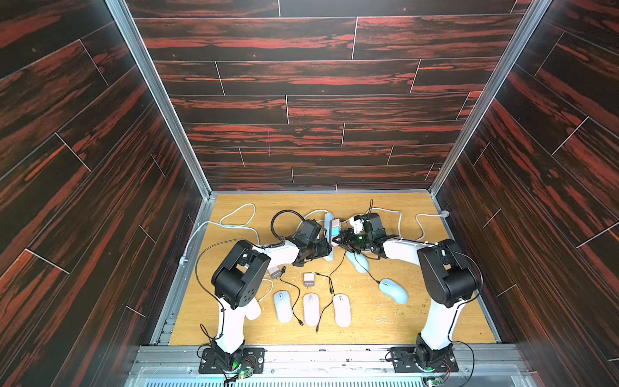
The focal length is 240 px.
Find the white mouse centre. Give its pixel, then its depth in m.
(282, 299), 0.849 m
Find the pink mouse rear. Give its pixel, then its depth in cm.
(342, 310), 83.6 cm
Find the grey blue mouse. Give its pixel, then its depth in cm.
(390, 288), 88.6 cm
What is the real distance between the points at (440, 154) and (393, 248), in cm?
65.5
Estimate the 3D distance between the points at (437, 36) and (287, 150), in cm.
64.5
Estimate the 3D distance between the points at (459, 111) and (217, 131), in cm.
97.6
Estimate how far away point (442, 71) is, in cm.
80.2
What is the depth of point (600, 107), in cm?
53.7
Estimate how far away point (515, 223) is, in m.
0.760
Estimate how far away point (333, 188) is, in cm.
124.2
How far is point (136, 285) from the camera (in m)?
0.764
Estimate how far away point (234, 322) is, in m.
0.583
